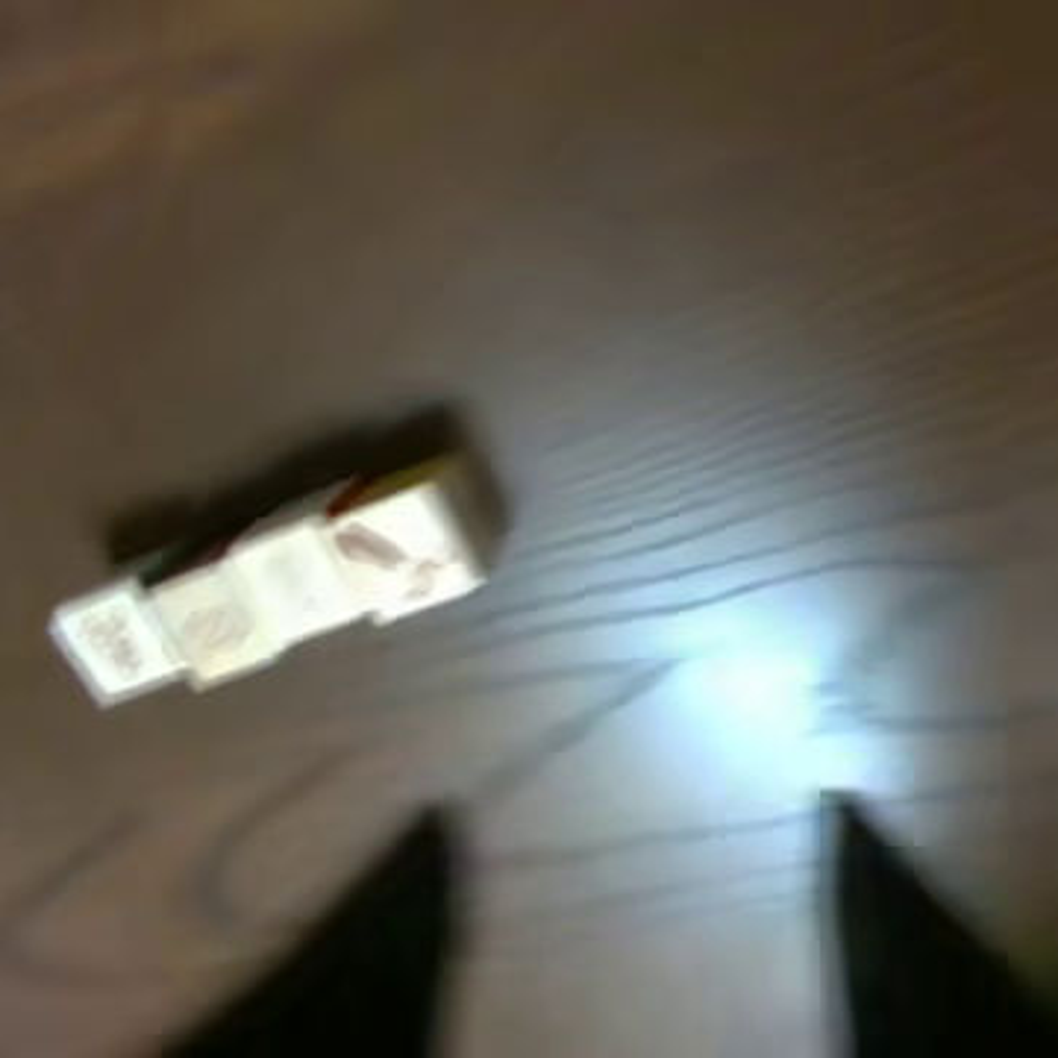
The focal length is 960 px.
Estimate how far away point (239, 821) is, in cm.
31.8
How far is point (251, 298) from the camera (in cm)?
25.2
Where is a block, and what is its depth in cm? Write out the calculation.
Location: (107, 630)
Opposite edges: (88, 597), (142, 692)
Span in pixels = √((142 − 88)² + (692 − 597)²) = 109 px
Actual span ≈ 3.0 cm
Depth = focal length × actual span / span in pixels = 960 × 3.0 / 109 = 26.4 cm
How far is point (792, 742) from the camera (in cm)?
28.1
